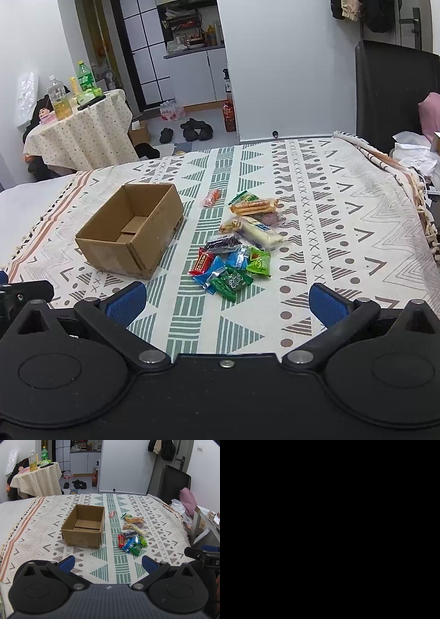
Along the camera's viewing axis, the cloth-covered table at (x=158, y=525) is 23.0 inches out.
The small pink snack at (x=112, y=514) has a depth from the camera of 23.7 inches.
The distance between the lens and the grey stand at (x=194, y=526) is 19.6 inches.
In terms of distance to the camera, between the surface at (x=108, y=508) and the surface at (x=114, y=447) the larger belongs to the surface at (x=114, y=447).
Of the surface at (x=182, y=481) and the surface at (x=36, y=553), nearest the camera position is the surface at (x=36, y=553).
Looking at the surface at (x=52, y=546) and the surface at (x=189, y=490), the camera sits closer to the surface at (x=52, y=546).
